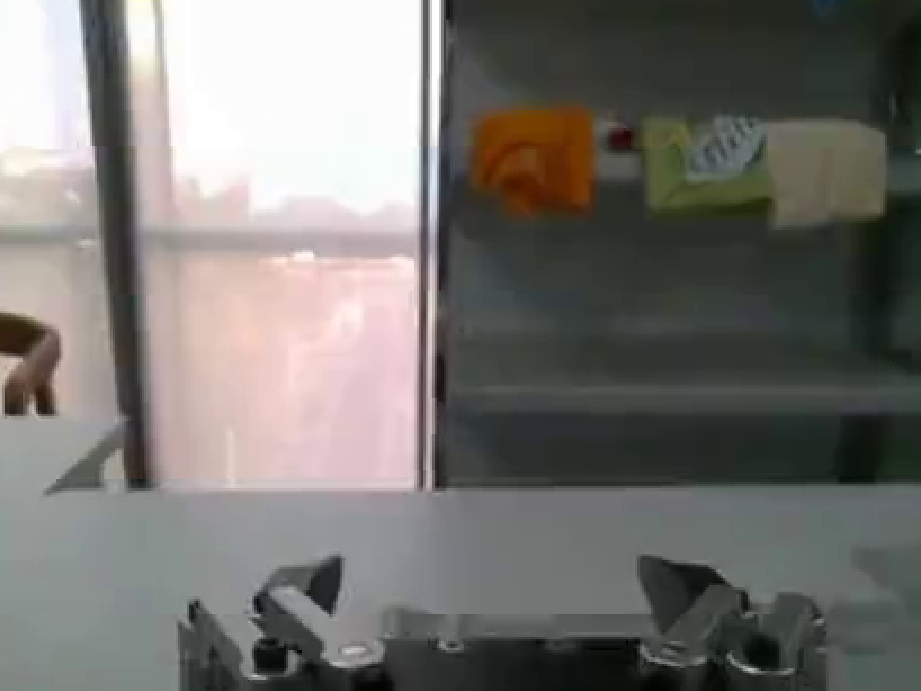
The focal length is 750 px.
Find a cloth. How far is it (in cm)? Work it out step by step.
Position in the image: (532, 149)
Edges: (471, 159), (593, 159)
Size in the image = 593 − 471 = 122 px
Actual size ≈ 17.8 cm
Depth = focal length × actual size ÷ size in the image = 750 × 17.8 ÷ 122 = 109.4 cm
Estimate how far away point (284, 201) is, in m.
1.657
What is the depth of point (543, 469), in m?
1.590
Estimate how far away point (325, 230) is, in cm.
167.1
